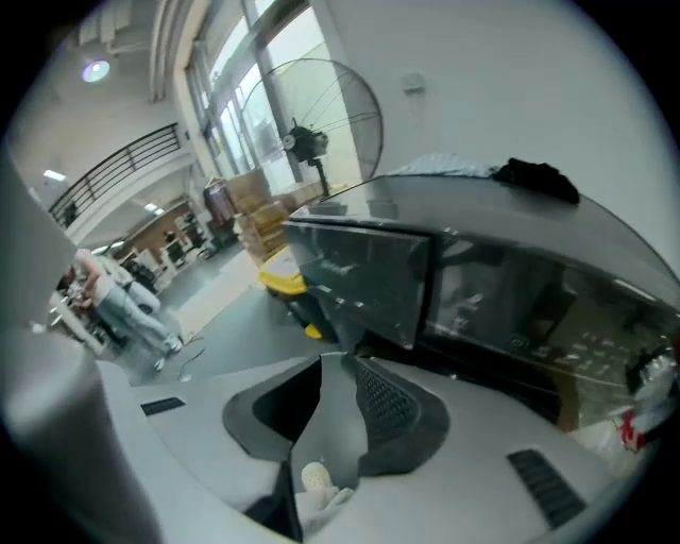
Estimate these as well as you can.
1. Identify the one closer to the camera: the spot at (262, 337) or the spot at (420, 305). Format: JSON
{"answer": "spot at (420, 305)"}
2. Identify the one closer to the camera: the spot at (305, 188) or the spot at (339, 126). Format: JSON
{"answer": "spot at (339, 126)"}
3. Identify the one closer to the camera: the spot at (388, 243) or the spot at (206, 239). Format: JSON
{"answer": "spot at (388, 243)"}
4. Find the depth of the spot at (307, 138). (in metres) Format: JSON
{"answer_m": 0.584}
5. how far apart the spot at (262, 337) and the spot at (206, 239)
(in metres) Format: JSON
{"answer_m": 4.220}
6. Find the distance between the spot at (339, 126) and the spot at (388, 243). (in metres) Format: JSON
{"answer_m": 0.825}
